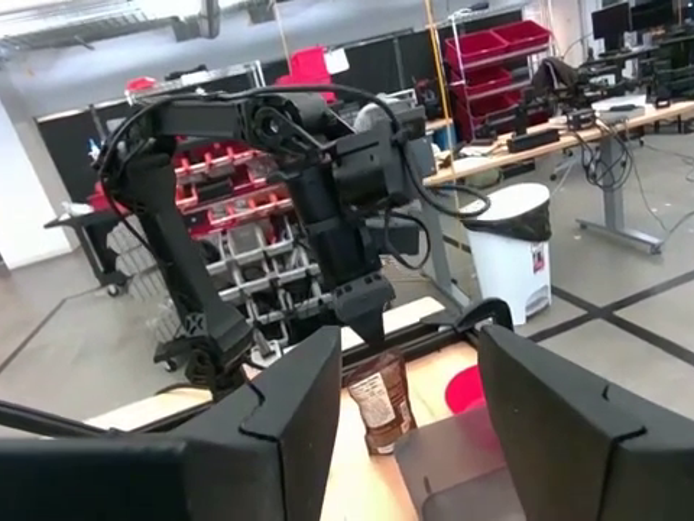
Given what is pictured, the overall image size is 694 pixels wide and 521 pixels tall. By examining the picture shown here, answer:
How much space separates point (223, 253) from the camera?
2.255 m

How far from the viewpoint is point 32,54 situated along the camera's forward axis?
4.739 m

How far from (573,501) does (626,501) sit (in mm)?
13

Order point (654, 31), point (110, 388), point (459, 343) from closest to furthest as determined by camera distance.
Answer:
point (459, 343) → point (110, 388) → point (654, 31)

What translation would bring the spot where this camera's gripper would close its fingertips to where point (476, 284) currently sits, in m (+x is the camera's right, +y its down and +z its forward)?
(0.766, 0.124, 2.671)

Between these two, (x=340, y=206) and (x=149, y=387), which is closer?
(x=340, y=206)

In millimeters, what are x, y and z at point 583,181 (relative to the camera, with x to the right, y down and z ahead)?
(2150, -716, 4150)

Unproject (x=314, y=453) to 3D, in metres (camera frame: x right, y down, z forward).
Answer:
(-0.005, 0.032, 0.077)

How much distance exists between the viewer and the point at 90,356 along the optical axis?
305.5 cm

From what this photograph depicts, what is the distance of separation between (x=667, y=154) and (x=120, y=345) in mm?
4882

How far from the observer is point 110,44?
479.5cm

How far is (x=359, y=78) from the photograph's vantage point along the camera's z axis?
15.987 ft

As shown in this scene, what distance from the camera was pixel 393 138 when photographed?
411 millimetres

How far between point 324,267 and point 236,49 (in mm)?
5108

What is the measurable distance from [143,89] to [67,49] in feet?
5.647

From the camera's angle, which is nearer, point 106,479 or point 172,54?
point 106,479

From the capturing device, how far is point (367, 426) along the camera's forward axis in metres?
0.542

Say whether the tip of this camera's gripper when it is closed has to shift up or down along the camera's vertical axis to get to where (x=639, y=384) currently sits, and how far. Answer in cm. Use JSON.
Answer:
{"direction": "down", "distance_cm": 44.6}

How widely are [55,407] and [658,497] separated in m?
3.045

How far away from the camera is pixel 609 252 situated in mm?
2777

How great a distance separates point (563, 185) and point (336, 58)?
101.09 inches

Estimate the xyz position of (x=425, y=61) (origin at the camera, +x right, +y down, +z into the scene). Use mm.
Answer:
(843, -2116, 4937)

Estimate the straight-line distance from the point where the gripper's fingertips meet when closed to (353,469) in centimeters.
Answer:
49.2

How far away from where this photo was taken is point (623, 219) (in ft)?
10.023

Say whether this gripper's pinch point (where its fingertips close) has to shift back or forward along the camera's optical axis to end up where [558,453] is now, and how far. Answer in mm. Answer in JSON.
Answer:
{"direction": "back", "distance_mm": 39}

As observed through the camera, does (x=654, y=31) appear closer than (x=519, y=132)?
No

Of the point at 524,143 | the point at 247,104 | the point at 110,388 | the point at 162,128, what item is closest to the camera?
the point at 247,104
